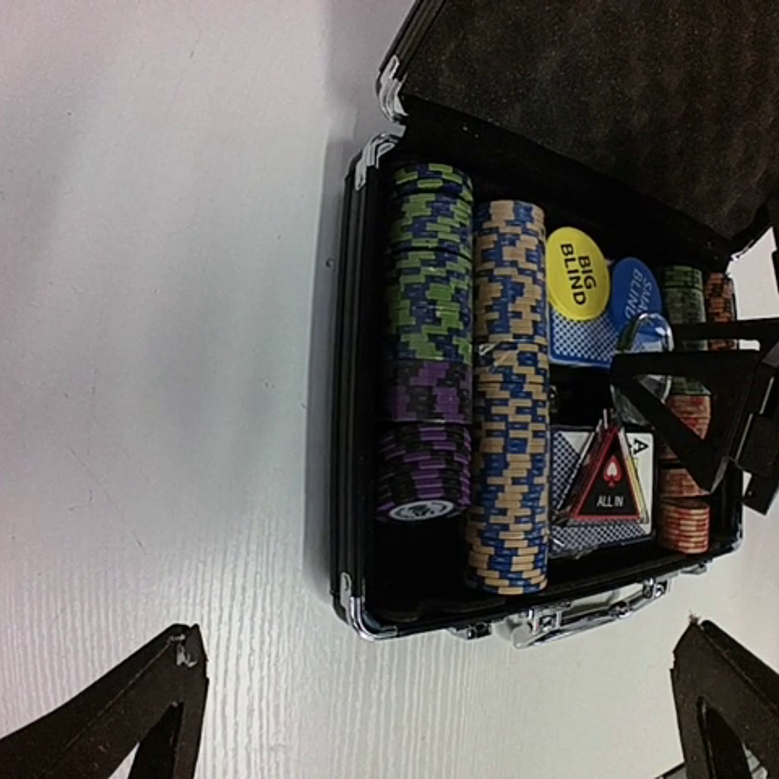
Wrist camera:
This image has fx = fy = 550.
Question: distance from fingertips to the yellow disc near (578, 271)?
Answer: 22.6 cm away.

